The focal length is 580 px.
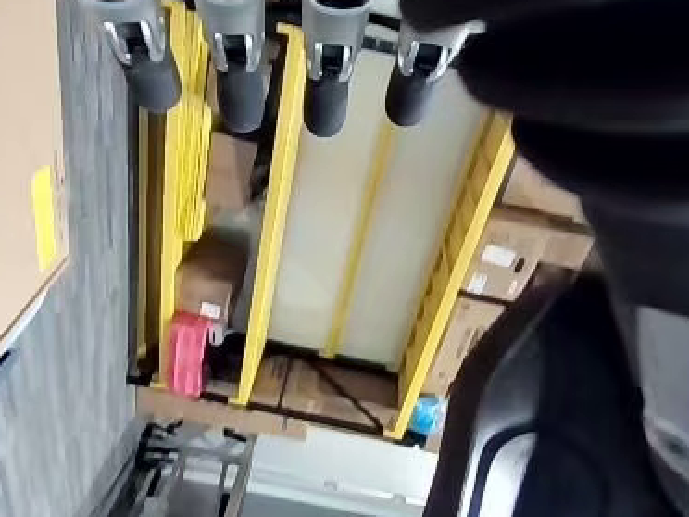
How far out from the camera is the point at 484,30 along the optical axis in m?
0.100

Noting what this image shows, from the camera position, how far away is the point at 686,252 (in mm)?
116

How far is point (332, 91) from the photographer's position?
0.205 metres

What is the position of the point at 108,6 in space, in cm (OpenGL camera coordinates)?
(-5.5, 5.9, -13.0)

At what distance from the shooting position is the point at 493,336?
0.272 metres

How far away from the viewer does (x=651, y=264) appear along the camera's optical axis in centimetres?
12.5

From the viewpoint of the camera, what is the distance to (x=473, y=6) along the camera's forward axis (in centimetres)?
8.4

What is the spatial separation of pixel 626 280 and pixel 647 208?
0.037 meters

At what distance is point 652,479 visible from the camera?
0.262 m

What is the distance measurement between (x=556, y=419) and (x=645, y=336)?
0.116 metres

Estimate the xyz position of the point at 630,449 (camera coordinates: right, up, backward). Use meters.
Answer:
(0.125, -0.083, -0.263)

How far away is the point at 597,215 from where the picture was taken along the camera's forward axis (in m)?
0.121

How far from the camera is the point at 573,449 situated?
0.262m

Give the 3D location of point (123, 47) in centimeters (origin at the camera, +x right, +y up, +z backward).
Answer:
(-6.0, 5.7, -15.0)
